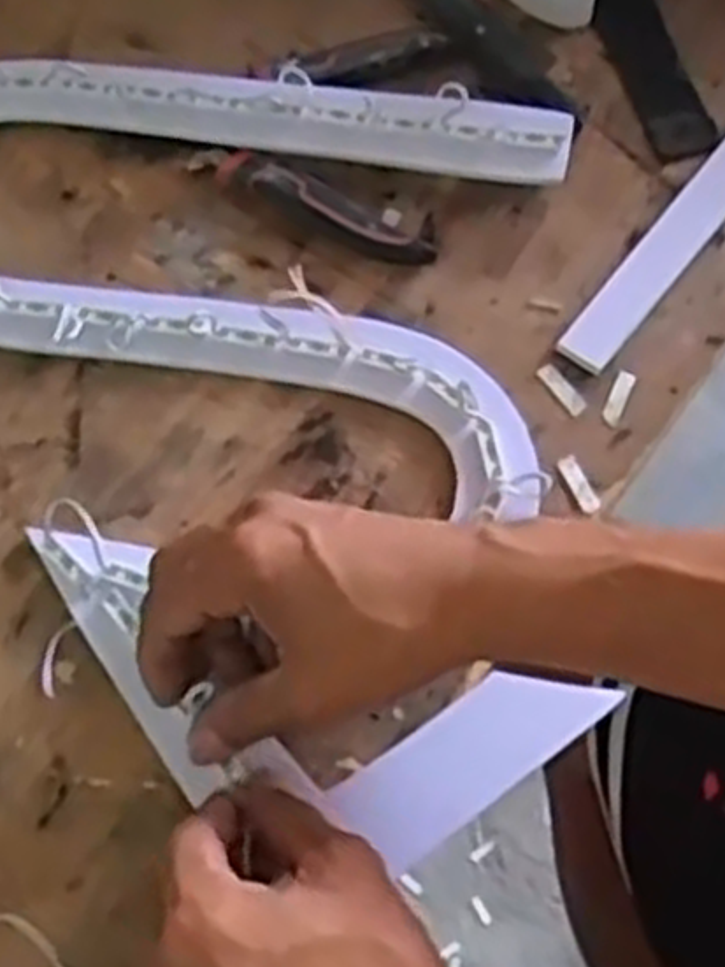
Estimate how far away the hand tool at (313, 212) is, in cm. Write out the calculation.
Edge pixels: (204, 152), (433, 261)
True size across the line of sight ≈ 11.1 cm
Size in pixels = sqrt((433 - 204)^2 + (261 - 152)^2) = 254 px
Focal length ≈ 1300 px
Depth = focal length * true size / size in pixels = 1300 * 11.1 / 254 = 56.8 cm
